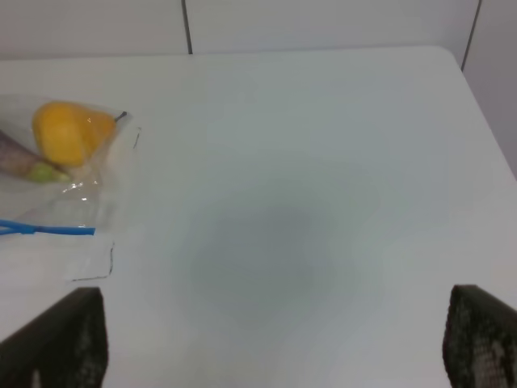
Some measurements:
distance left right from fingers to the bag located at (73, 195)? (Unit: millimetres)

left 183 millimetres

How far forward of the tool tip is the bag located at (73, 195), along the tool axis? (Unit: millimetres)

374 millimetres

